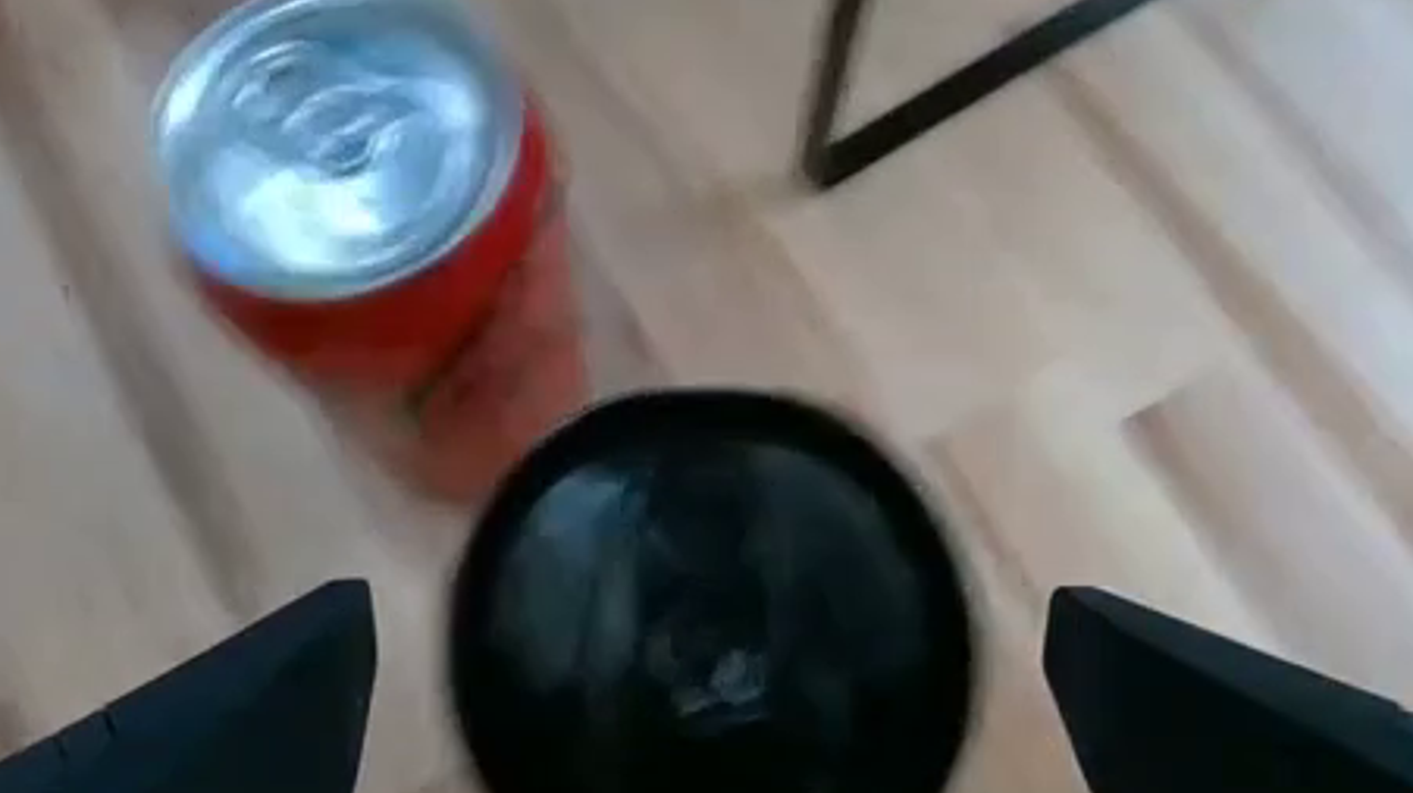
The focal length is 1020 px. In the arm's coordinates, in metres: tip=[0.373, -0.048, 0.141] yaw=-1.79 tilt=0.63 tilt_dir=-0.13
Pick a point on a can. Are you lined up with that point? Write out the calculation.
Can: pixel (352, 139)
Spot straight below the gripper: (722, 682)
Offset right in the image ≈ -0.055 m
Offset up in the image ≈ 0.073 m
Image right, in the arm's axes = (cos(yaw), sin(yaw)) = (cos(-1.79), sin(-1.79)) = (-0.217, -0.976)
Image up, in the arm's axes = (-sin(yaw), cos(yaw)) = (0.976, -0.217)
Move = offset right × image right + offset up × image up = -0.055 × (-0.217, -0.976) + 0.073 × (0.976, -0.217) = (0.083, 0.038) m
New position = tip + move = (0.373, -0.048) + (0.083, 0.038) = (0.456, -0.010) m
Length of the move = √(0.083² + 0.038²) = 0.091 m
Lined up (within 0.02 m)? 0.091 ≥ 0.02, so no
